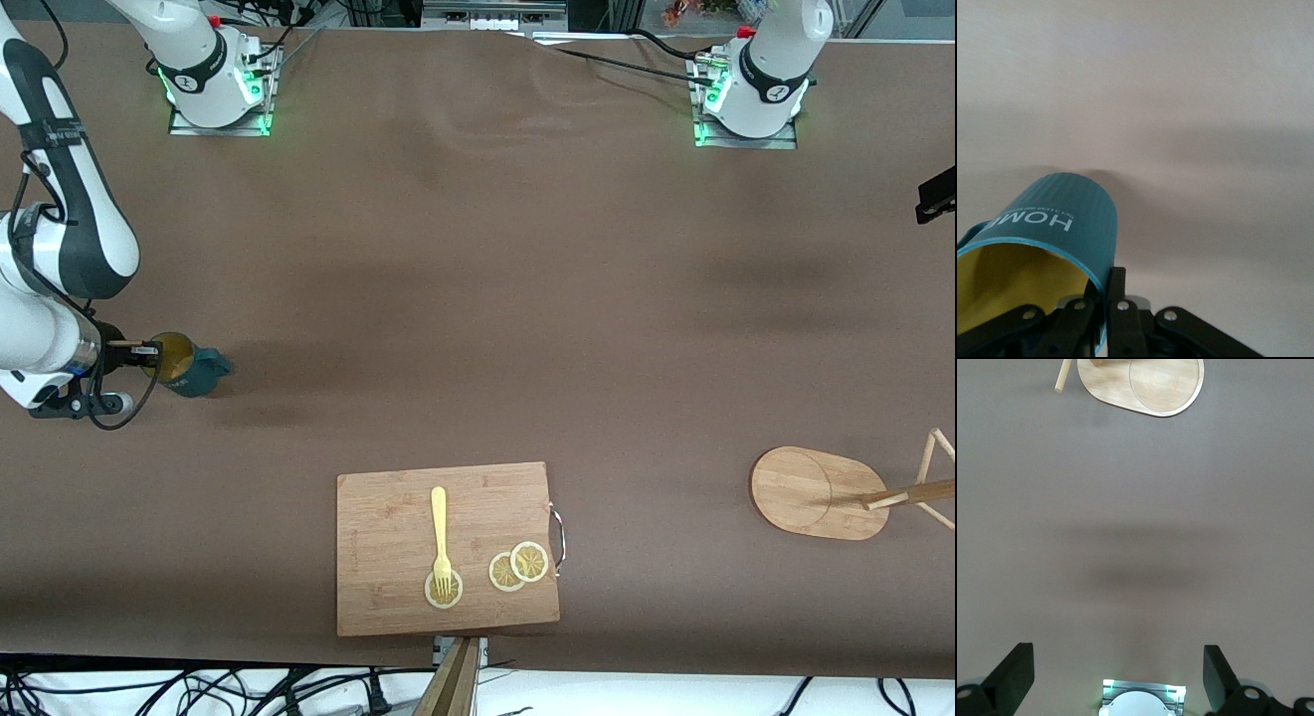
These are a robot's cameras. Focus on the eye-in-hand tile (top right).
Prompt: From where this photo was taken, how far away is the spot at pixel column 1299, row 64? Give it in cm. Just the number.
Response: 21.6

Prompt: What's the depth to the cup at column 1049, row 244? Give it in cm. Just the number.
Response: 12.3

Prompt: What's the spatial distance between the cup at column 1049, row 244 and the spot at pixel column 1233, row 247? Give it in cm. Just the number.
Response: 19.5

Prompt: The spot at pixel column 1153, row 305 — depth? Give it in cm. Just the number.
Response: 28.8

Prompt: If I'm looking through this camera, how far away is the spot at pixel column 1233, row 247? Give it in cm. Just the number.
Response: 26.6

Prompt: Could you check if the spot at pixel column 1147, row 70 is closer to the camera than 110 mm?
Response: no

